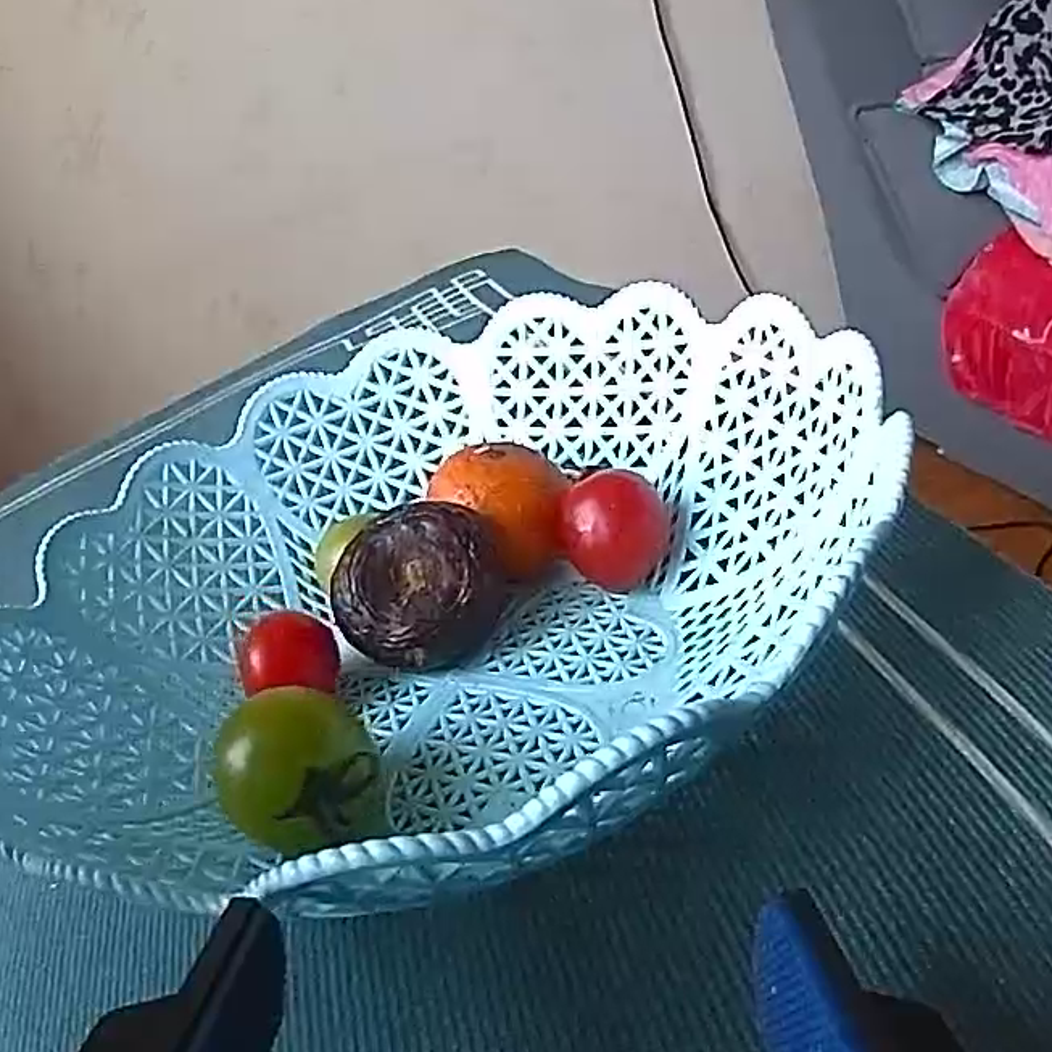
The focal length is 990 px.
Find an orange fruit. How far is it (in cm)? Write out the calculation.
Location: (514, 485)
Opposite edges: (460, 452), (558, 545)
Span in pixels = sqrt((558 - 460)^2 + (545 - 452)^2) = 135 px
Actual span: about 3.5 cm
Depth = focal length * actual span / span in pixels = 990 * 3.5 / 135 = 25.7 cm
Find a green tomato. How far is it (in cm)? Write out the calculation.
Location: (300, 777)
Opposite edges: (215, 789), (376, 748)
Span in pixels = sqrt((376 - 215)^2 + (789 - 748)^2) = 166 px
Actual span: about 3.3 cm
Depth = focal length * actual span / span in pixels = 990 * 3.3 / 166 = 19.7 cm
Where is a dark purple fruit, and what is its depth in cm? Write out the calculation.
Location: (416, 588)
Opposite edges: (334, 616), (499, 561)
Span in pixels = sqrt((499 - 334)^2 + (616 - 561)^2) = 174 px
Actual span: about 4.1 cm
Depth = focal length * actual span / span in pixels = 990 * 4.1 / 174 = 23.3 cm
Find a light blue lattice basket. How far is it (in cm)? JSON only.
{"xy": [86, 711], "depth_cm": 22.2}
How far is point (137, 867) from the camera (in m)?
0.17
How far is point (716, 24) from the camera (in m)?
1.37
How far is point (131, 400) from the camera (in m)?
1.39
